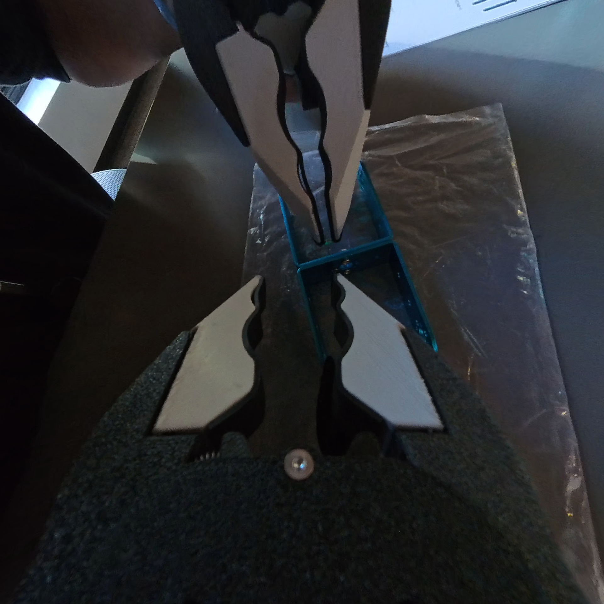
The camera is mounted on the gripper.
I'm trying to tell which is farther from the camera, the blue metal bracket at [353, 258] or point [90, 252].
I think point [90, 252].
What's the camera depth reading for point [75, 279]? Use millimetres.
Estimated at 211 mm.
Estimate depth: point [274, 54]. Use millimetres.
114 mm or so.
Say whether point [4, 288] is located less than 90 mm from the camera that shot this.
no
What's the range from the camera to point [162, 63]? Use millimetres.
That's 1659 mm.
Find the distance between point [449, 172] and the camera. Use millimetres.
Somewhere near 168 mm.
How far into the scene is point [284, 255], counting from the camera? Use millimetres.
177 mm, roughly.
